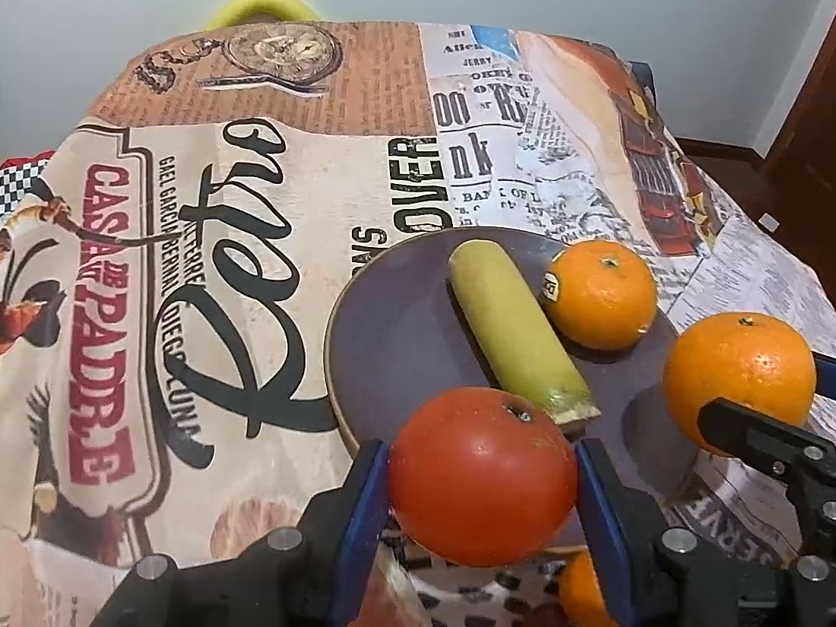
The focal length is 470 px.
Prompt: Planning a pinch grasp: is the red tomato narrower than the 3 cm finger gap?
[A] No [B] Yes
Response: [A] No

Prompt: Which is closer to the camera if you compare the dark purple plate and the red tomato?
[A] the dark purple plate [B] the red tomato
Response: [B] the red tomato

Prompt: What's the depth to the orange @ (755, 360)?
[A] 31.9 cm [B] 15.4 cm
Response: [B] 15.4 cm

